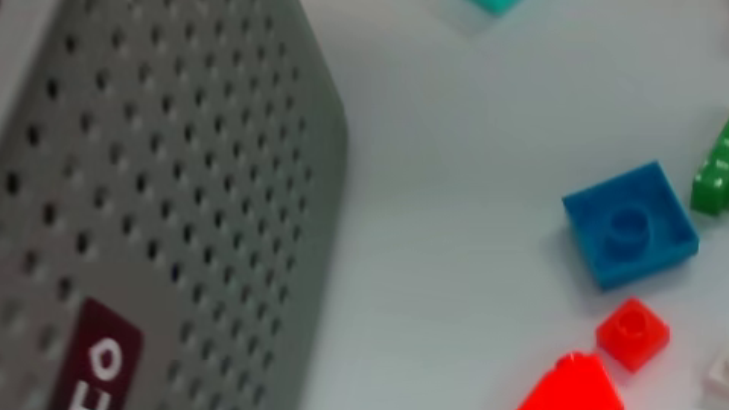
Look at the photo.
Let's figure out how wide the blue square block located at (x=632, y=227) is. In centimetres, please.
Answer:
3.2
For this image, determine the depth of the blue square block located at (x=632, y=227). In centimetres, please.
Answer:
28.4
